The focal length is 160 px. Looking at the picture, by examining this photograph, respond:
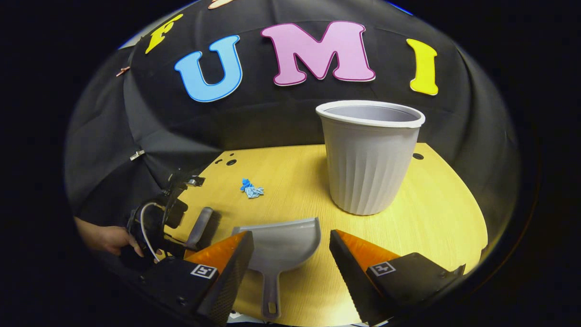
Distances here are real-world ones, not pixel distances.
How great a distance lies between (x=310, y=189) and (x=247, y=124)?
0.41 m

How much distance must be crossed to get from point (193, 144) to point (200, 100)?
307 mm

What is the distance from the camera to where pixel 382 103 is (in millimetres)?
311

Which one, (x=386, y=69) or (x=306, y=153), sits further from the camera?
(x=306, y=153)

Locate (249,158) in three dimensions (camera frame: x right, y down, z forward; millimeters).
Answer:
(-186, -28, 675)

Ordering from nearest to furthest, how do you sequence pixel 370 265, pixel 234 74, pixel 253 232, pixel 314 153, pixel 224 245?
pixel 370 265
pixel 224 245
pixel 253 232
pixel 234 74
pixel 314 153

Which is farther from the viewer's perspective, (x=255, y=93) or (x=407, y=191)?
(x=255, y=93)

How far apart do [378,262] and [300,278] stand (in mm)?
216

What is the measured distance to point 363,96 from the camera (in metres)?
0.46

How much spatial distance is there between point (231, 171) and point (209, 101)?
35.9cm

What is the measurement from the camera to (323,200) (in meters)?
0.39

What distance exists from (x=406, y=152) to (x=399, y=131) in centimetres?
5.7

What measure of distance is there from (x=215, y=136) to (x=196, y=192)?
332mm

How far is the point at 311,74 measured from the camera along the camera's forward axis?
43.4 cm

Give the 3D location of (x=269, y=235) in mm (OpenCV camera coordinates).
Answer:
(-48, 184, 306)

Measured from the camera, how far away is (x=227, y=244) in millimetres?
109

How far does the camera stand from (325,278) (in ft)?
0.65

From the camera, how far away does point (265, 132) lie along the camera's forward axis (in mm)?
642

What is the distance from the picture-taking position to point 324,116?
24.1 cm

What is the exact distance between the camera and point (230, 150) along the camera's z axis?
0.79 metres

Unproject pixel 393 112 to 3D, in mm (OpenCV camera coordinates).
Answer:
(254, -144, 295)

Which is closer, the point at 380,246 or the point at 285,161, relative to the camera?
the point at 380,246

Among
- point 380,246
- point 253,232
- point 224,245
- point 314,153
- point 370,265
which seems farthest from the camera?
point 314,153
